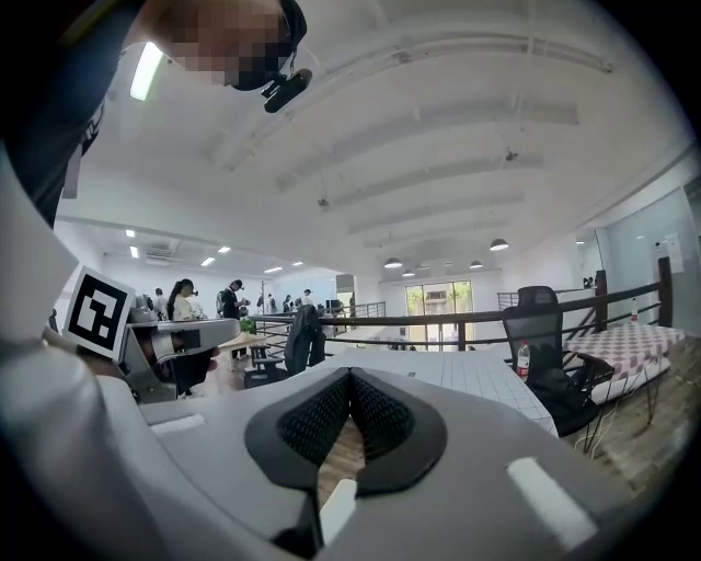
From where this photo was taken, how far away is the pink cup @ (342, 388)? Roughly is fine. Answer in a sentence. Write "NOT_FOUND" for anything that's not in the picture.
NOT_FOUND

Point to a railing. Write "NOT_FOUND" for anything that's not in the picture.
(471, 321)

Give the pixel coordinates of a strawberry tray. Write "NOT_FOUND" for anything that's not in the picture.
NOT_FOUND

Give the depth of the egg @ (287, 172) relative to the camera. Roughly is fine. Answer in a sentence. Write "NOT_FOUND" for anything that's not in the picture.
NOT_FOUND

